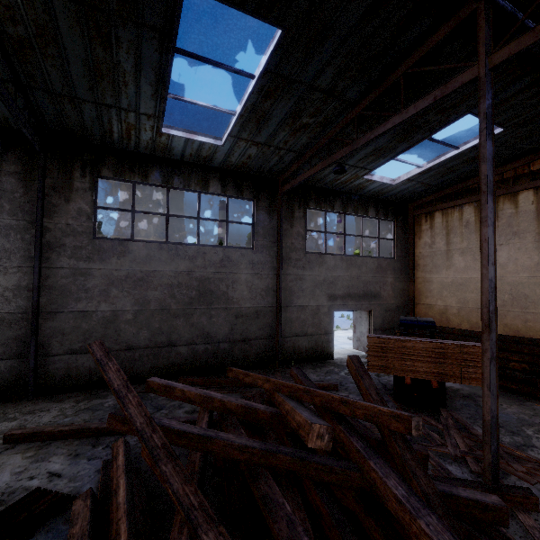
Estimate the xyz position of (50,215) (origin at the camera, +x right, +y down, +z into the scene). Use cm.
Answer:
(-666, -165, 890)

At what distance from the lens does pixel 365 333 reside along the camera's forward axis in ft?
47.8

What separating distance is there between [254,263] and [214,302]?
87.8 inches

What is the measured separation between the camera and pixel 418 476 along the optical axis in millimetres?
3349

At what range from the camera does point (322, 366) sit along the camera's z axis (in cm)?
1201

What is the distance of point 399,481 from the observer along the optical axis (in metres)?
3.18

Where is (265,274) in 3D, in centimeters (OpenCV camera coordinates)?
(-15, 17, 1188)

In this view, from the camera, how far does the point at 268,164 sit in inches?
435

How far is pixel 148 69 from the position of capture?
6.66 m

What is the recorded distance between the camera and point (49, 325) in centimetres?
879

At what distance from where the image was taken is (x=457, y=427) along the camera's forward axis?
22.9ft

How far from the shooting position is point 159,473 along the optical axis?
3.36 meters

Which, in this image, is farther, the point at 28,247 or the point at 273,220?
the point at 273,220

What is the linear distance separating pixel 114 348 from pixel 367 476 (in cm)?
867

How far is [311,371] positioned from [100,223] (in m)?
26.2

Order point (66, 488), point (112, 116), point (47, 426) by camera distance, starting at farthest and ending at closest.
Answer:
point (112, 116) → point (47, 426) → point (66, 488)

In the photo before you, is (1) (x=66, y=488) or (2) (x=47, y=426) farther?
(2) (x=47, y=426)

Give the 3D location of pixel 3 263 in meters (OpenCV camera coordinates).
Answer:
(-7.64, -0.19, 8.39)

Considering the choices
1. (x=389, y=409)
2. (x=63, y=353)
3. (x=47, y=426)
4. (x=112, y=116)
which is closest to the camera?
(x=389, y=409)

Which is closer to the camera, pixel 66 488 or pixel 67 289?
pixel 66 488

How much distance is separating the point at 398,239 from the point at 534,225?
547 centimetres

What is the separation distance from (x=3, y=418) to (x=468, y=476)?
10527mm

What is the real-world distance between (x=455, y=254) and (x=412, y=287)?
9.01 feet
